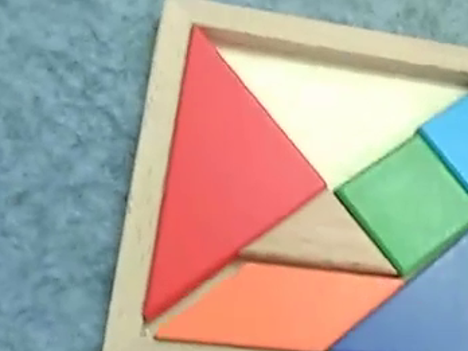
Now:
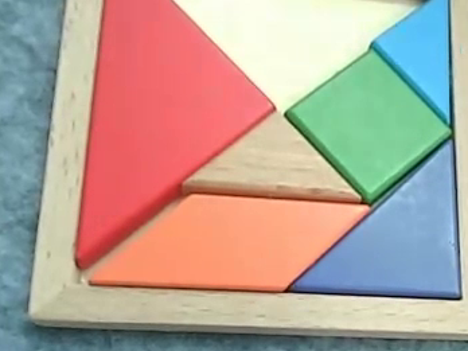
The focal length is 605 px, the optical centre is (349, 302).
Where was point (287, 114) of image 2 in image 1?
[336, 193]
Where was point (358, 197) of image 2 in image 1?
[394, 271]
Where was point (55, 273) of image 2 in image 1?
[126, 327]
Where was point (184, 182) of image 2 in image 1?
[241, 251]
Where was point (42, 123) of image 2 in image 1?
[120, 187]
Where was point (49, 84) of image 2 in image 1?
[128, 151]
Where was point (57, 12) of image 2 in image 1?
[138, 86]
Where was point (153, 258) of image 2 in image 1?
[210, 318]
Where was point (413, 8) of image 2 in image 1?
[461, 94]
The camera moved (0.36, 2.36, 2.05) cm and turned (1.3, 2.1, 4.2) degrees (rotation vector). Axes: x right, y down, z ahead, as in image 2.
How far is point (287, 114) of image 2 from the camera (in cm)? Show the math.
In image 1: (336, 193)
Lens distortion: small
With the camera's turn undone = (336, 193) rotated by (-1.3, -2.1, -4.2) degrees = (306, 209)
Disparity in y = 209 - 114 = 95 px
Pixels from centre = 209 - 302 = -93 px
Depth = (focal length * move down - pixels from centre * move ahead) / disparity = (605 * 2.36 - (-93) * 2.05) / 95 = (1427.8 - (-190.65)) / 95 = 1618.45 / 95 = 17.0 cm
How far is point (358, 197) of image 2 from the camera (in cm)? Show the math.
In image 1: (394, 271)
Lens distortion: small
With the camera's turn undone = (394, 271) rotated by (-1.3, -2.1, -4.2) degrees = (370, 282)
Disparity in y = 282 - 197 = 85 px
Pixels from centre = 282 - 302 = -20 px
Depth = (focal length * move down - pixels from centre * move ahead) / disparity = (605 * 2.36 - (-20) * 2.05) / 85 = (1427.8 - (-41)) / 85 = 1468.8 / 85 = 17.3 cm
